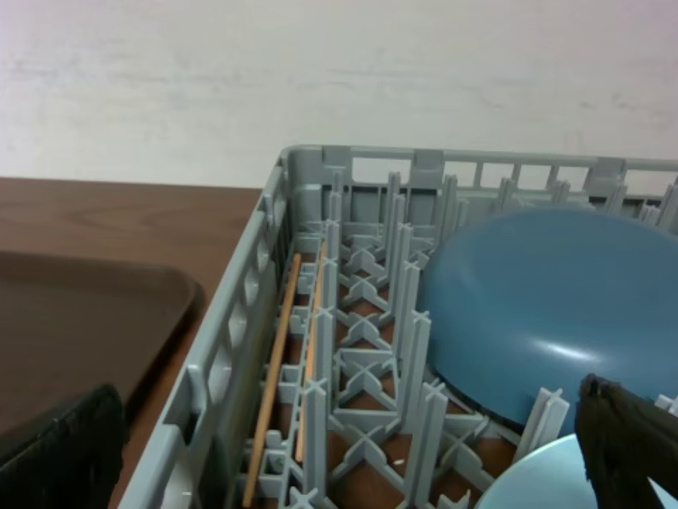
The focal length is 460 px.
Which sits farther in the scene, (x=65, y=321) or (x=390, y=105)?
(x=390, y=105)

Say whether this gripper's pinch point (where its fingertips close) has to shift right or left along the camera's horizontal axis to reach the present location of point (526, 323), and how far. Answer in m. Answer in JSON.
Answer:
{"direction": "right", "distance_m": 0.100}

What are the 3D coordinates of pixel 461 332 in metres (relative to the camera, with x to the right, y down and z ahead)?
(0.070, 0.045, 0.262)

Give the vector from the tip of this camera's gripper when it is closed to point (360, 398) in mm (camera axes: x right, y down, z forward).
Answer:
(15, 62, 213)

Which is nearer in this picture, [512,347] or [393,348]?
[512,347]

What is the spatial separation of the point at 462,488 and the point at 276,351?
14.8cm

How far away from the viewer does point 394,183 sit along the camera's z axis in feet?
1.443

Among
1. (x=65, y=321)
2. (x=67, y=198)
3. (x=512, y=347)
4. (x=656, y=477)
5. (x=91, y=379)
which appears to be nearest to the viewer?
(x=656, y=477)

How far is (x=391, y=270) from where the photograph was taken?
38.9 centimetres

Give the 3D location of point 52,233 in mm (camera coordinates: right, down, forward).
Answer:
(-314, -23, 502)

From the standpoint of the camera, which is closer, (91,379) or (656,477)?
(656,477)

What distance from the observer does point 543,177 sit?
1.548 feet

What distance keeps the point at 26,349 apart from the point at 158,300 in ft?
0.337

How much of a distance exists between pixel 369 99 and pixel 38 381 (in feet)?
1.434

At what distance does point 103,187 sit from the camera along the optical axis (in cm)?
61.1

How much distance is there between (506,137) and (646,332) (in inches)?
15.04

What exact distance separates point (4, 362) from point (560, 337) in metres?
0.374

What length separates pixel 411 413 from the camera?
0.286m

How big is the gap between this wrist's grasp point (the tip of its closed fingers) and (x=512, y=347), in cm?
17.3

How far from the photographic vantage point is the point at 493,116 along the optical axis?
552mm

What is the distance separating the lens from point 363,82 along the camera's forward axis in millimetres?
543

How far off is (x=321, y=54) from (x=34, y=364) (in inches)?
16.59

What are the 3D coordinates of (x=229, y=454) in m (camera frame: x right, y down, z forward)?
(-0.057, 0.105, 0.239)

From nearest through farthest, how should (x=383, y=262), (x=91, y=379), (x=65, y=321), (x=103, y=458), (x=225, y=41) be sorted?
(x=103, y=458) < (x=91, y=379) < (x=65, y=321) < (x=383, y=262) < (x=225, y=41)

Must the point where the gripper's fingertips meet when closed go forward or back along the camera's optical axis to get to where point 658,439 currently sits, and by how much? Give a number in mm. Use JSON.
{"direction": "back", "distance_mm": 24}

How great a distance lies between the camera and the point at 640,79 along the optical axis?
0.522 meters

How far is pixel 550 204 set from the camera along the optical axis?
452 millimetres
